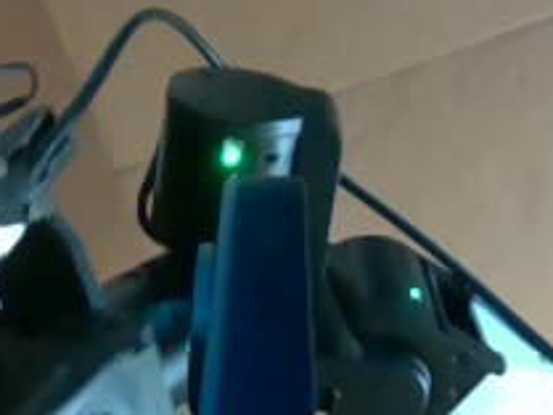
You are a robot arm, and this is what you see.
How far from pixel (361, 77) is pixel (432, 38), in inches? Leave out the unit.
3.4
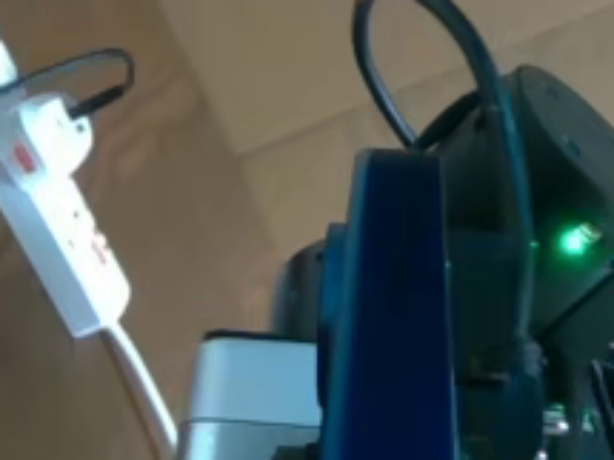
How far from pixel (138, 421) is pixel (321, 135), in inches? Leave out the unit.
16.7
